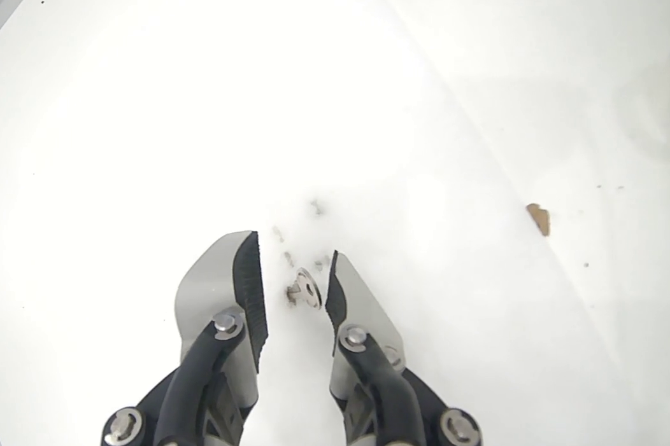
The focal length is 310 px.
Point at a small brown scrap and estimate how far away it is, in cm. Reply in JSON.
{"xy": [539, 221], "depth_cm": 12.6}
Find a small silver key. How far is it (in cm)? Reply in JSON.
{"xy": [304, 290], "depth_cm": 15.8}
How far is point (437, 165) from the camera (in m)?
0.139
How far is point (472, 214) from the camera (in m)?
0.135
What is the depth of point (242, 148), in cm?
16.9
